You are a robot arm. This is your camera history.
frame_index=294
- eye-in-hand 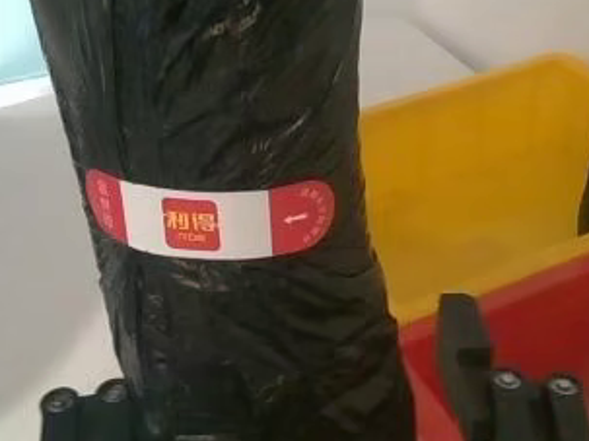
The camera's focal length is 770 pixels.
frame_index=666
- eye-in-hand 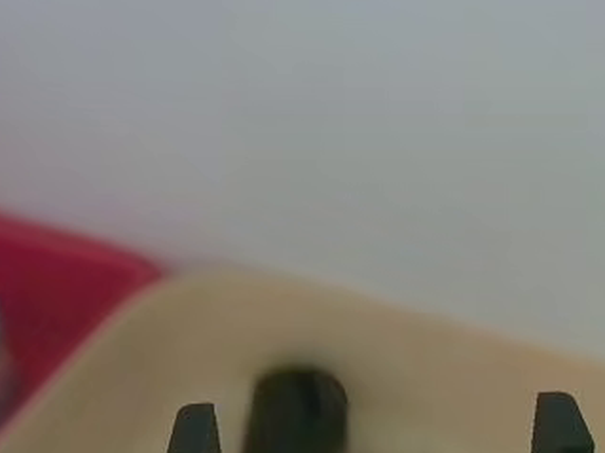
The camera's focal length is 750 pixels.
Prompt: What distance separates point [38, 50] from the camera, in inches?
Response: About 14.4 inches.

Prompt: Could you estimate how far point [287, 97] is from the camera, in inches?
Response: About 12.9 inches.

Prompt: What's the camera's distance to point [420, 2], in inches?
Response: About 10.9 inches.

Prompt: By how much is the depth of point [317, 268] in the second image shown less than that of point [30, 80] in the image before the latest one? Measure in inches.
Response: 80.2 inches.

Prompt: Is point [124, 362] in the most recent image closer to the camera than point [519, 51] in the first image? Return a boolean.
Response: True

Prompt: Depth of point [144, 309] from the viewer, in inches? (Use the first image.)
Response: About 4.9 inches.

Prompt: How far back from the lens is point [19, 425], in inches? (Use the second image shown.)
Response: About 11.4 inches.

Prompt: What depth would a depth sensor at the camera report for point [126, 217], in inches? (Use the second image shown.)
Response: About 15.8 inches.

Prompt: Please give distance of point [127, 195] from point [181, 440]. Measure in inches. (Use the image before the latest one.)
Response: About 2.0 inches.

